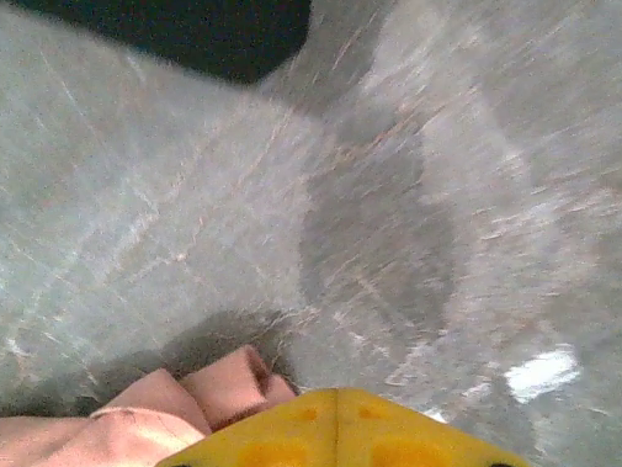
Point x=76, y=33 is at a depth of 16.0 cm.
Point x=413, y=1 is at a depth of 14.4 cm.
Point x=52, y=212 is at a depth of 17.3 cm.
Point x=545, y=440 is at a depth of 16.4 cm.
